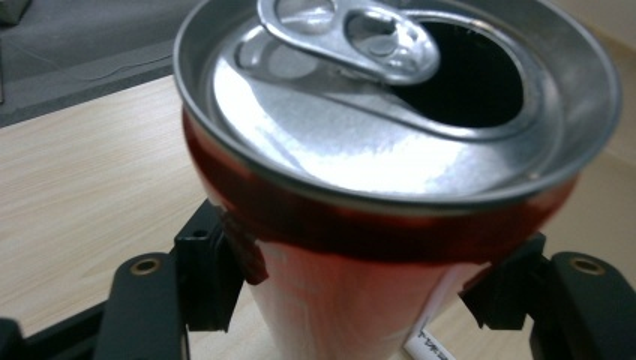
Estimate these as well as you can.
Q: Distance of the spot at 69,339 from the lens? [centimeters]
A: 6.2 centimeters
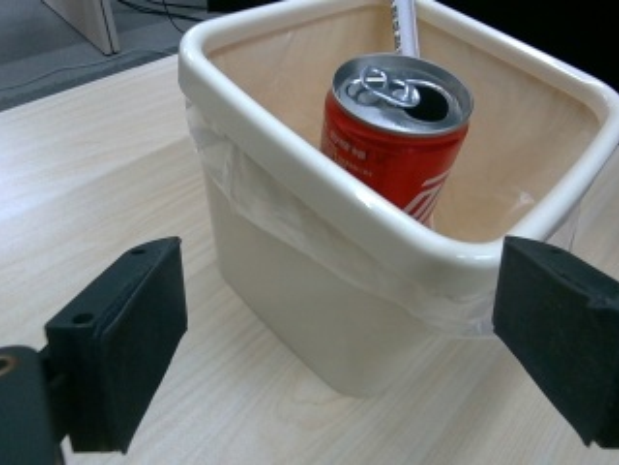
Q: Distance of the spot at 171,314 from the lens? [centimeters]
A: 8.7 centimeters
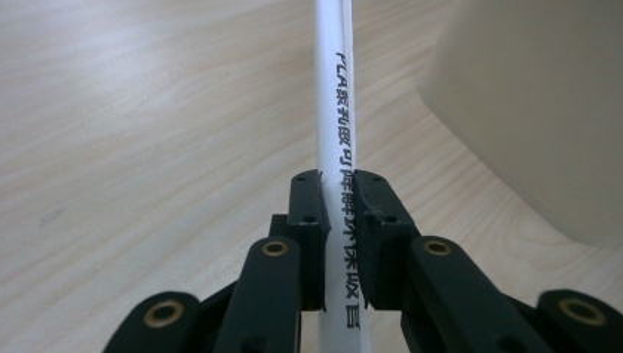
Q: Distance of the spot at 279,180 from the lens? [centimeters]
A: 16.6 centimeters
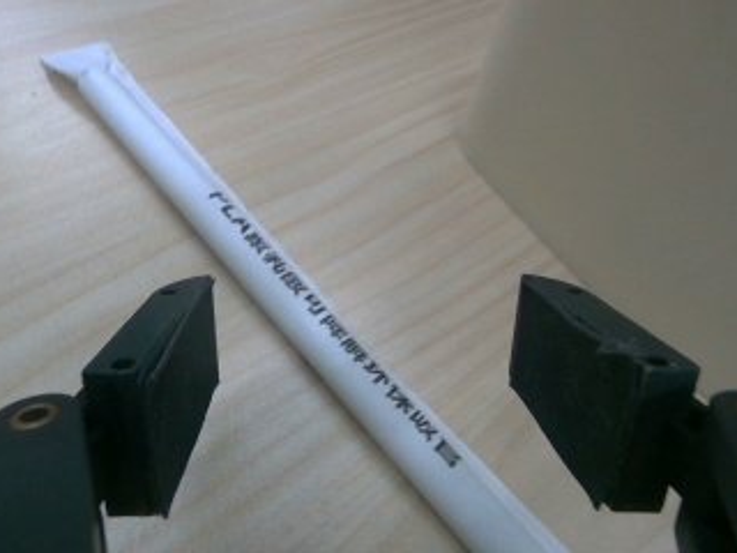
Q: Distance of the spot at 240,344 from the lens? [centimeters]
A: 13.6 centimeters
